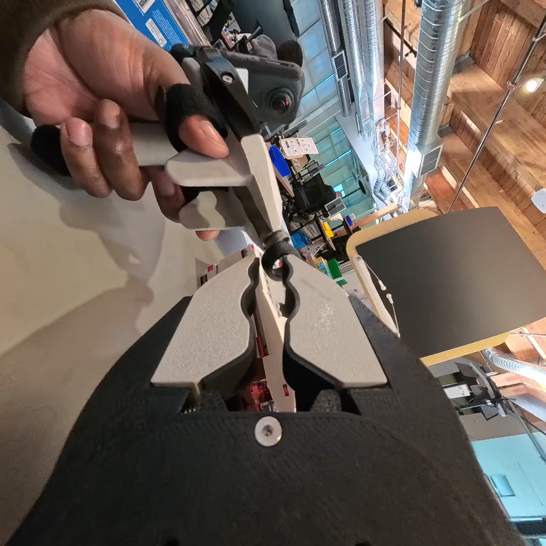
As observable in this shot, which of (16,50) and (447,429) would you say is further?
(16,50)

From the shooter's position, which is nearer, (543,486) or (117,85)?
(117,85)

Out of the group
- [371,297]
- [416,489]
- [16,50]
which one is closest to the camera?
[416,489]

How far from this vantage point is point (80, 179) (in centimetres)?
14.7

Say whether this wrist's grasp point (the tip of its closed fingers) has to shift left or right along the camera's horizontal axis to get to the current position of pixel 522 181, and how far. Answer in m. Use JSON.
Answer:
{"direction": "right", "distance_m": 3.516}

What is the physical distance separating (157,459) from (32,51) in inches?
8.18

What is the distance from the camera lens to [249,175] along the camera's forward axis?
0.429ft

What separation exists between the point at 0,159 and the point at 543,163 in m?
4.192

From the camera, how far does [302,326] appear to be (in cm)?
8.1

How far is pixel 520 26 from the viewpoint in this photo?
2.354 m

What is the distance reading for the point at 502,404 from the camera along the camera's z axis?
121.4 cm

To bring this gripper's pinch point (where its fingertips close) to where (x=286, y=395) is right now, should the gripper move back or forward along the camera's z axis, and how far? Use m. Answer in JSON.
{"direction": "forward", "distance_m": 0.025}

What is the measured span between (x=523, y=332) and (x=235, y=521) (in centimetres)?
627.1

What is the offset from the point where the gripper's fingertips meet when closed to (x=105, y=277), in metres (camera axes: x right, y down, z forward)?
(-0.120, 0.012, 0.021)

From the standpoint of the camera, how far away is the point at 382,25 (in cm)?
389.2

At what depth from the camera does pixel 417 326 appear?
50.0 centimetres

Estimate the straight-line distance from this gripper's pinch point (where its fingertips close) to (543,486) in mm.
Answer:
8026

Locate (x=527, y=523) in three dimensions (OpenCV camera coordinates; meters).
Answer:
(0.488, 0.480, 0.440)

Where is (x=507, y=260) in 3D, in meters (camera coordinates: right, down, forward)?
(0.550, -0.029, 0.538)

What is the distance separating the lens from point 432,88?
2.802 m

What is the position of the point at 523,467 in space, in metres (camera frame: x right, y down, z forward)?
(5.122, 3.982, 4.686)

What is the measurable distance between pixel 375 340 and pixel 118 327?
0.164 metres

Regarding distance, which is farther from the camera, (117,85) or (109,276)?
(109,276)

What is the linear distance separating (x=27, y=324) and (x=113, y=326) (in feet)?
0.140

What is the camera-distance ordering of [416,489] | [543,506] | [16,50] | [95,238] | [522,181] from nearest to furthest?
[416,489] → [16,50] → [95,238] → [522,181] → [543,506]

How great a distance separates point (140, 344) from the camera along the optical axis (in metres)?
0.074

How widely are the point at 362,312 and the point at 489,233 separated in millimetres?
701
